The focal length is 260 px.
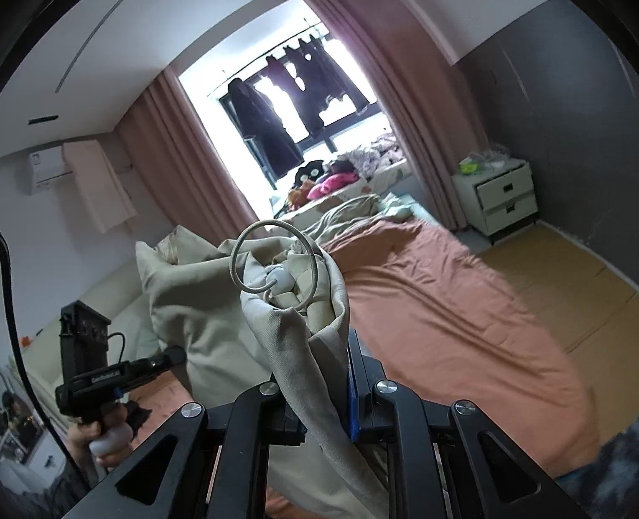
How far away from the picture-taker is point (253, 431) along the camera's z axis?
0.196 ft

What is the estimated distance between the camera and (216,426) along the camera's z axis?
64 mm

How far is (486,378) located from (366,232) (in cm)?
79.2

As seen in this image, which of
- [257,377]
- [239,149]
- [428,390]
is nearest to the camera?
[257,377]

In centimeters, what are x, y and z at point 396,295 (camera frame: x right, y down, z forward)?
(22.5, 10.3, 72.4)

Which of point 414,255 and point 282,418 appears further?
point 414,255

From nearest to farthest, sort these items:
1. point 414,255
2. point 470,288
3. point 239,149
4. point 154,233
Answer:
point 470,288
point 414,255
point 154,233
point 239,149

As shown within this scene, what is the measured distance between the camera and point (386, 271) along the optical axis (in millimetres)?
836

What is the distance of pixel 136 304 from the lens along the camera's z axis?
1.50m

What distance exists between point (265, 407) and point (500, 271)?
1.43 meters

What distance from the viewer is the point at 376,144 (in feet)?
6.02

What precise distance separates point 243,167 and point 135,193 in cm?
117.4

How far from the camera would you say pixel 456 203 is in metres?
1.57

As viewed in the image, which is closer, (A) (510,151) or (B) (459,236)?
(A) (510,151)

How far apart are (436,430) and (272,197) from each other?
2778 millimetres

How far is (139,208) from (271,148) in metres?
1.31

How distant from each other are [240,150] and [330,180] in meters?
1.32

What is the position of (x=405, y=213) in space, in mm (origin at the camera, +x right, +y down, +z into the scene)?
(419, -226, 1195)

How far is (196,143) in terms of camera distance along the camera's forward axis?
5.562ft

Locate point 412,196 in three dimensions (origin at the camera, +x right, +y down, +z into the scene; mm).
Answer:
(661, -459, 1722)

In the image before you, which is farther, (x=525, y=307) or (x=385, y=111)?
(x=385, y=111)

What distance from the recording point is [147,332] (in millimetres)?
1405

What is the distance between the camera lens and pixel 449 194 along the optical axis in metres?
1.56
